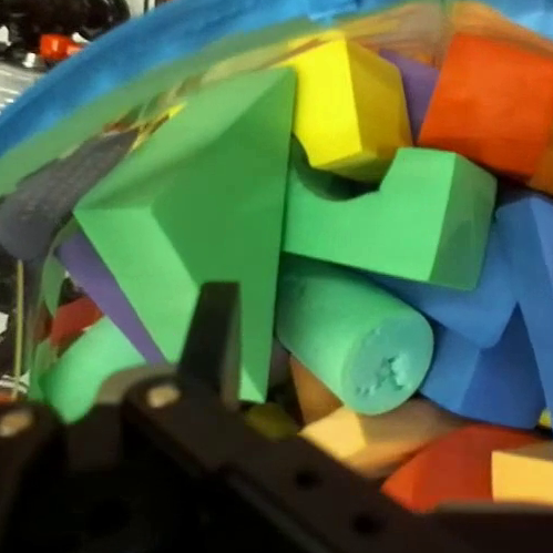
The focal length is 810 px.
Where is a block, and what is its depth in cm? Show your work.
Pixel: (400, 229)
Opposite edges: (287, 190), (488, 227)
Size in the image = sqrt((488 - 287)^2 + (227 - 190)^2) = 204 px
Physical size: about 6.3 cm
Depth = focal length * physical size / size in the image = 810 * 6.3 / 204 = 25.0 cm
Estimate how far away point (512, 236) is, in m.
0.240
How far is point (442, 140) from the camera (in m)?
0.257
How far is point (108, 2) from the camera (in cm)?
42.7
